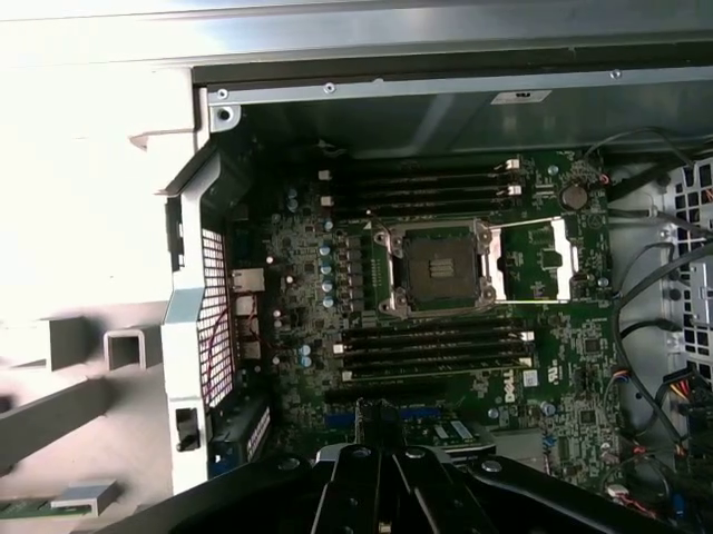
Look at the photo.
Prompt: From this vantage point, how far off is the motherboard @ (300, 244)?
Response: 35.4 centimetres

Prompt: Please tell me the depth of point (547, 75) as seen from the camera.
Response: 20.9 centimetres

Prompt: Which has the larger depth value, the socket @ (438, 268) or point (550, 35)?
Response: the socket @ (438, 268)

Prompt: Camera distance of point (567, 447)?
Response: 35.9 centimetres

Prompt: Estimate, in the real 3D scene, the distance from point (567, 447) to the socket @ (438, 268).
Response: 18.2 centimetres

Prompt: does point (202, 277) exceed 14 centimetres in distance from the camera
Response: yes

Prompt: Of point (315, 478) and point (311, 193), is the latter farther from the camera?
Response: yes

